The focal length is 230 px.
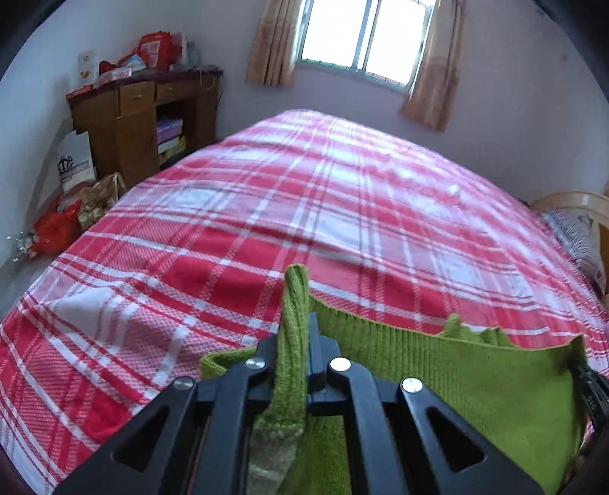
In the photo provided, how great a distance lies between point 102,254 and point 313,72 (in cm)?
190.5

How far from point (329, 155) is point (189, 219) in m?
0.324

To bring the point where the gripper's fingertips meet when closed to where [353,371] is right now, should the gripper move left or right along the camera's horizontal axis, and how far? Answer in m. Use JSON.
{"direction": "right", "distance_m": 0.020}

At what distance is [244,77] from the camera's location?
1436mm

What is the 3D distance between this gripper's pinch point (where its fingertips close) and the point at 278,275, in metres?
0.046

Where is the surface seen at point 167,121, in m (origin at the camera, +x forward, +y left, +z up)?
(1.215, 0.884, 0.946)

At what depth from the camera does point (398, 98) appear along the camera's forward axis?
1369 mm

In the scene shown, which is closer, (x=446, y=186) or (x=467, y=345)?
(x=467, y=345)

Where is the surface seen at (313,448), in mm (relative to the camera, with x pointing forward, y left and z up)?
(91, -9, -98)

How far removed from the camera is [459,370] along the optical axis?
12.1 cm

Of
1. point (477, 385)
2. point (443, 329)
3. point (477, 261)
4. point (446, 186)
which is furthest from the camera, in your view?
point (446, 186)

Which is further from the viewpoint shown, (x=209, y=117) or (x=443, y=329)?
(x=209, y=117)

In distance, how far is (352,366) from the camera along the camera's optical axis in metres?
0.078

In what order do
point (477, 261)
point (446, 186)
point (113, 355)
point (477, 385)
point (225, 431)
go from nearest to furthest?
1. point (225, 431)
2. point (113, 355)
3. point (477, 385)
4. point (477, 261)
5. point (446, 186)

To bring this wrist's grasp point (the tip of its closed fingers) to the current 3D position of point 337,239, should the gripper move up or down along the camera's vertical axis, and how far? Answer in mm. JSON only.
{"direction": "up", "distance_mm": 53}

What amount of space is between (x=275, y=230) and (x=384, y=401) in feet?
0.550

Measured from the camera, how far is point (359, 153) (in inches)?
19.60

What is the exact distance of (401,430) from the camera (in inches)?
2.15

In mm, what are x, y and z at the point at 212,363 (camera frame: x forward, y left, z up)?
(103, 42, -52)

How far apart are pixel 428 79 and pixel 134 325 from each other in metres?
1.998

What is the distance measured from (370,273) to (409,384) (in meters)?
0.131

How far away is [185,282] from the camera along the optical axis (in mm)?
144

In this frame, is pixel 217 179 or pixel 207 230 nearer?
pixel 207 230

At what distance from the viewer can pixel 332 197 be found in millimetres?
284

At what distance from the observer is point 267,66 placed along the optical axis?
51.08 inches

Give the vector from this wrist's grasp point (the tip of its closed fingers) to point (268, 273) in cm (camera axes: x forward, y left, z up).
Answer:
(3.5, 2.0, 2.5)

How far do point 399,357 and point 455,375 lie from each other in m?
0.050
